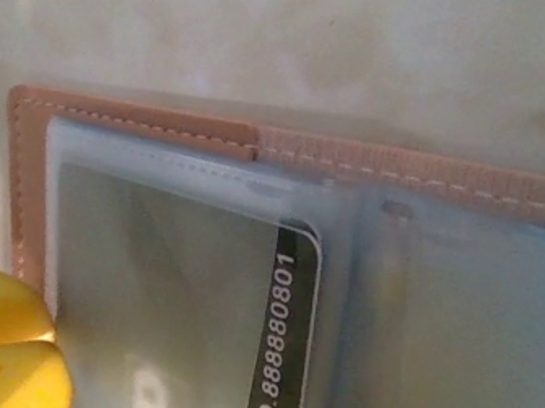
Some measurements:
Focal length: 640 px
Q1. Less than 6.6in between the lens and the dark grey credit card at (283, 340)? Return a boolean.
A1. True

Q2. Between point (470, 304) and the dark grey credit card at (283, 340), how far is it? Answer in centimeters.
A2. Roughly 2.5cm.

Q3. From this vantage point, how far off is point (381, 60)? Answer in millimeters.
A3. Roughly 81mm.

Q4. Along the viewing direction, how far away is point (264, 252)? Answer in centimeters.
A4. Roughly 9.0cm.

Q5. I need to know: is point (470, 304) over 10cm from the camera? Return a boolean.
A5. False

